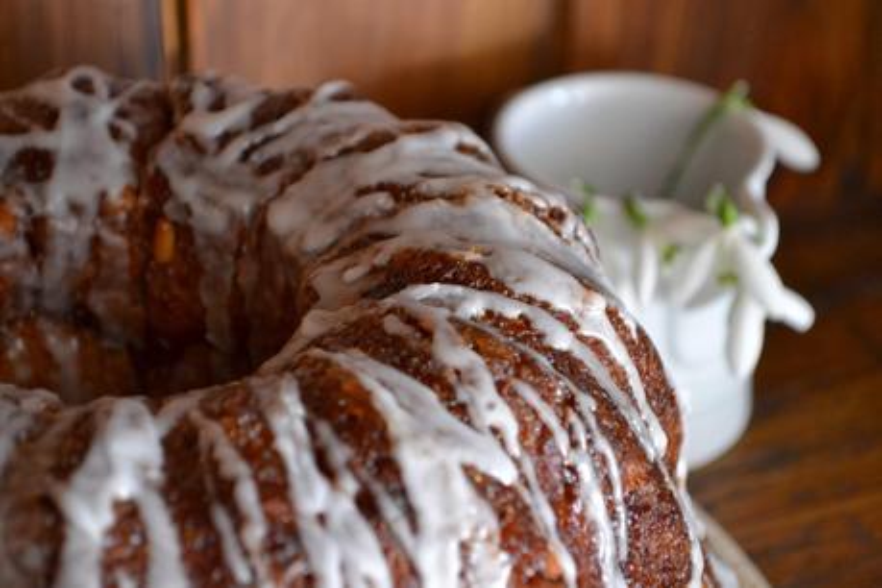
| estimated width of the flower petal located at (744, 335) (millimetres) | 8 |
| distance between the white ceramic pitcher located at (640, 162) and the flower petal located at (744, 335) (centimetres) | 8.0 |
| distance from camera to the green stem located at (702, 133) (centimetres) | 62.4 |
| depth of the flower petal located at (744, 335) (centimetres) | 57.3 |
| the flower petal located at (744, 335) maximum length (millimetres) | 20 |
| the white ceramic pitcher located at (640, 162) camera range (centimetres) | 63.5 |
